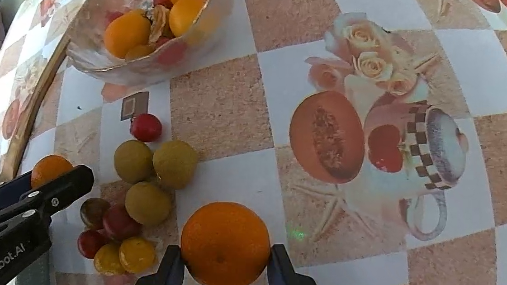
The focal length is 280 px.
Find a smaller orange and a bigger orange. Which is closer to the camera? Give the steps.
Smaller orange: at (54, 165), depth ≈ 15.5 cm
Bigger orange: at (225, 239), depth ≈ 10.5 cm
Compare the depths: 10.5 < 15.5
Closer to the camera: bigger orange
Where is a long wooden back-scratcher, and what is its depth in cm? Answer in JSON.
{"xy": [18, 141], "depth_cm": 23.6}
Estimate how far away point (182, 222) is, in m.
0.164
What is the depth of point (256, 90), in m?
0.162
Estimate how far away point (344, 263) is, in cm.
13.0
